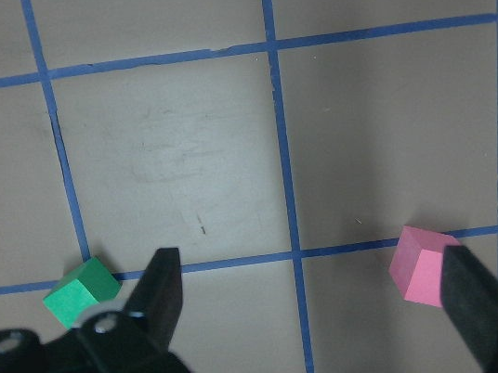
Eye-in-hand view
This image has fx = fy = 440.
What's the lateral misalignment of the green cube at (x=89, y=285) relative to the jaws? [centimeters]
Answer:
Left: 21.9 centimeters.
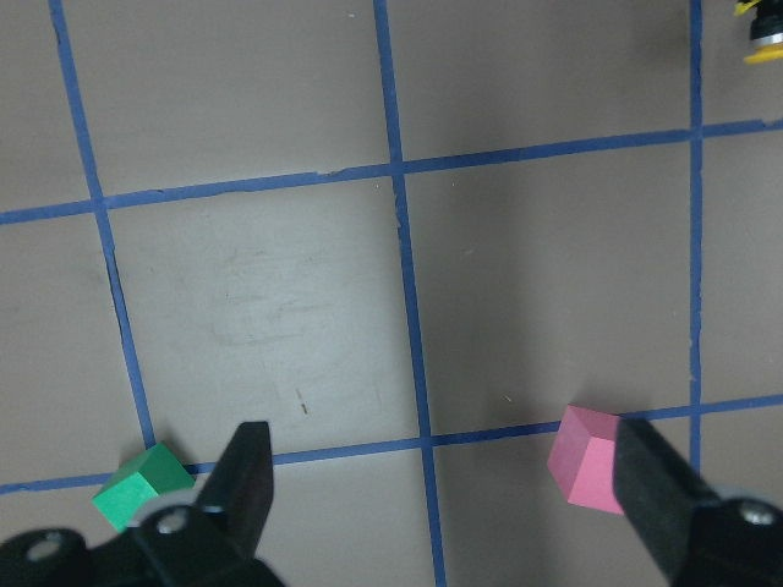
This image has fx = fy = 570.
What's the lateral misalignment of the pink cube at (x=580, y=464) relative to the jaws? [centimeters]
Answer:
Right: 12.2 centimeters.
